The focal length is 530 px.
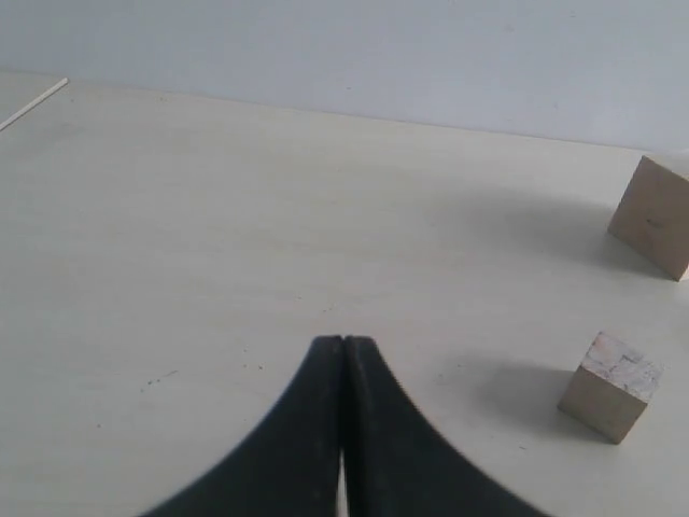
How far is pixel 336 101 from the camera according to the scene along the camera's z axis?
0.653 m

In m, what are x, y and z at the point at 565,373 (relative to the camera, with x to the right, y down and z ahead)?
(0.147, 0.091, 0.352)

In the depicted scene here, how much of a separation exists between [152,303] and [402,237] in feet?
0.687

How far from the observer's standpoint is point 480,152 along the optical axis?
612mm

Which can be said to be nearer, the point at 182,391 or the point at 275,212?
the point at 182,391

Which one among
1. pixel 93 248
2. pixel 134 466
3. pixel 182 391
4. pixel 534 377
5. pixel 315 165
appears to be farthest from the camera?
pixel 315 165

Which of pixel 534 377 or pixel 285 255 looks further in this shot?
pixel 285 255

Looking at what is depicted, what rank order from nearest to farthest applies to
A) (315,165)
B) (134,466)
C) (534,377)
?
1. (134,466)
2. (534,377)
3. (315,165)

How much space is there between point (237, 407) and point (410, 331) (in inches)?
5.06

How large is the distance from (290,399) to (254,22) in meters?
0.587

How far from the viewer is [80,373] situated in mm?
314

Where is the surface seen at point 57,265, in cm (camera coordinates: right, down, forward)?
(-20.6, 2.2, 38.6)

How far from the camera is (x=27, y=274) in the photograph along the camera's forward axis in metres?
0.376

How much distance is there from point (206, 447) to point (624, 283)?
34.7 cm

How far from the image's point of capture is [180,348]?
1.103ft

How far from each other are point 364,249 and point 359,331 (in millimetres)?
93

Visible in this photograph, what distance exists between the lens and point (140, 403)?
0.989 feet

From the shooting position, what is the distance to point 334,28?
60.1cm

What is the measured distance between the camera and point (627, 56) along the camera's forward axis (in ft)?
1.979

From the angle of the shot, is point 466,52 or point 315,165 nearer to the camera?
point 315,165

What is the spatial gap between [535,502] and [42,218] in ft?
1.323

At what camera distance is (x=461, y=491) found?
6.3cm

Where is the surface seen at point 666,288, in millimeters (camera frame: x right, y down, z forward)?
(265, 44, 438)
